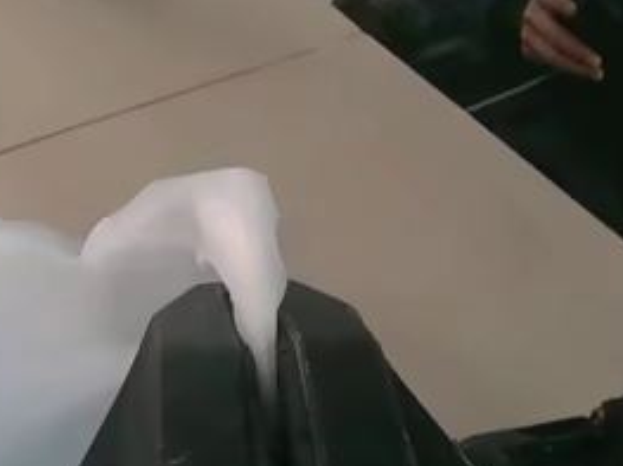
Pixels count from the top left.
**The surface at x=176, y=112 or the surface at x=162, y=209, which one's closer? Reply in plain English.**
Between the surface at x=162, y=209 and the surface at x=176, y=112, the one closer to the camera is the surface at x=162, y=209.

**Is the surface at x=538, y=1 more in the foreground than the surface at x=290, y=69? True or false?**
False

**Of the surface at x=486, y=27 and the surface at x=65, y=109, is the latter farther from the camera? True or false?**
False

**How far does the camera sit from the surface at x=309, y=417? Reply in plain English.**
The camera's distance to the surface at x=309, y=417 comes out to 7.0 cm.

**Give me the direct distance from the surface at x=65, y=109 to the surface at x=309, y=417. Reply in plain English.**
Going straight from the surface at x=65, y=109 to the surface at x=309, y=417 covers 33.9 cm.

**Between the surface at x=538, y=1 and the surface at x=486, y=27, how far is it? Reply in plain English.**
The surface at x=538, y=1 lies at a distance from the surface at x=486, y=27 of about 7.4 cm.

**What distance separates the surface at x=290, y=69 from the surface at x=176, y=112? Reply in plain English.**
Going straight from the surface at x=290, y=69 to the surface at x=176, y=112 covers 13.4 cm.

